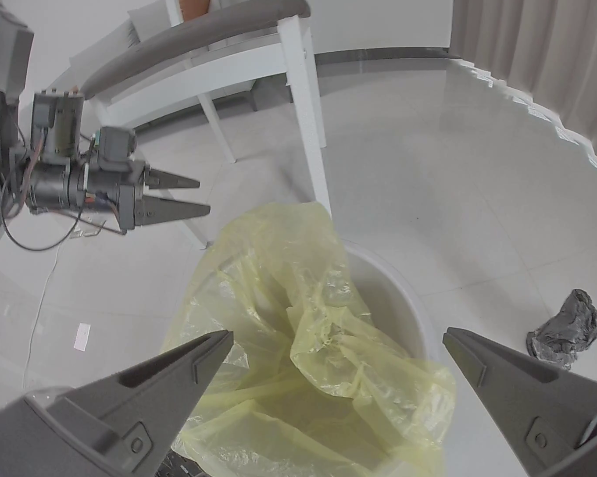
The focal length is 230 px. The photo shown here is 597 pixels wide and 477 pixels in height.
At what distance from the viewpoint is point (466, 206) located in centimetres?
47.1

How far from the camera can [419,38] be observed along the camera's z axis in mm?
1182

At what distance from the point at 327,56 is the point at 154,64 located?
1.693 meters

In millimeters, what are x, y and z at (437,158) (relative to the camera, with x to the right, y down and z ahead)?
(432, -248, 594)

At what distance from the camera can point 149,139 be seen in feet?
4.177

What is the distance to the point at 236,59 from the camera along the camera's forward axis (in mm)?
244

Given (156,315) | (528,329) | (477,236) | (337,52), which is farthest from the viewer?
(337,52)

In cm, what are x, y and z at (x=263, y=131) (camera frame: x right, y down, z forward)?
(-16.2, -45.5, 91.9)

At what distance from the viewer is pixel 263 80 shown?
4.801 feet

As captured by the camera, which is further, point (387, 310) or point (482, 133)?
point (482, 133)

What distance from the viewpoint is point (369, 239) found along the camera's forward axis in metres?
0.491

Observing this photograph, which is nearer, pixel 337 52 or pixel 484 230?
pixel 484 230

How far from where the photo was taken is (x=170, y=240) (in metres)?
0.648

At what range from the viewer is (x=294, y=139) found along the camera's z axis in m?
0.821

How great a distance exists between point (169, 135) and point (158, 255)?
934mm

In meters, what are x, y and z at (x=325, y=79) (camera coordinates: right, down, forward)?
(0.140, -1.008, 1.227)

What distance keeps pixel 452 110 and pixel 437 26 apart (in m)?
1.153

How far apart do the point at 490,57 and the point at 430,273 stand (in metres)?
1.615

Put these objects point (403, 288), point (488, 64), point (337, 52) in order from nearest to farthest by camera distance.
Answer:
1. point (403, 288)
2. point (488, 64)
3. point (337, 52)

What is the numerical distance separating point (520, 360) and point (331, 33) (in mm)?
1956

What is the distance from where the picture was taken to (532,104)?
0.667 metres

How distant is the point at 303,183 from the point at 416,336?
56.1cm

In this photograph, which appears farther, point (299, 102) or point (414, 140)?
point (414, 140)
